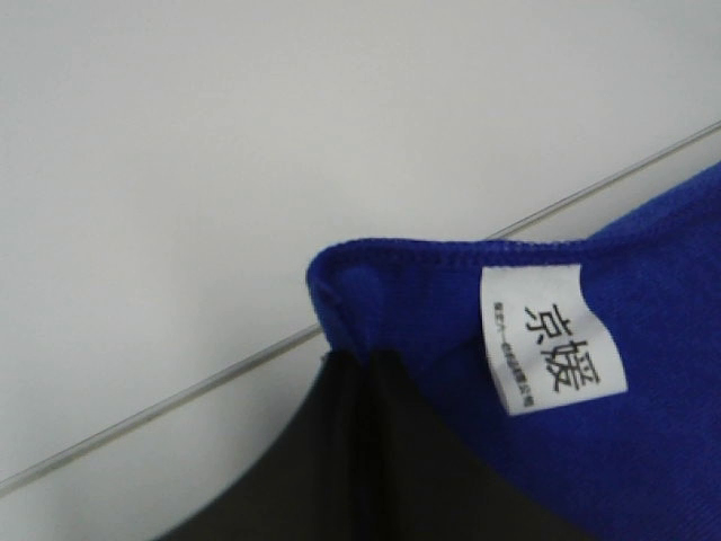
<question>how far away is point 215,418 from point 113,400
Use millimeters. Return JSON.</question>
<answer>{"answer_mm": 35}</answer>
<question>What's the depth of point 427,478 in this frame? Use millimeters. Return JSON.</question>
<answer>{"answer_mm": 72}</answer>
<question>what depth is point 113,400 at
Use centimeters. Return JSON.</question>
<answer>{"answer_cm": 18}</answer>
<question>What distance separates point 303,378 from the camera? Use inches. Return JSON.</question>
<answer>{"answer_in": 7}</answer>
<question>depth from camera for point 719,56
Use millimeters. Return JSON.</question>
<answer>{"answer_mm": 270}</answer>
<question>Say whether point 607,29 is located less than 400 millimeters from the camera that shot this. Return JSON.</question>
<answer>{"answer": true}</answer>
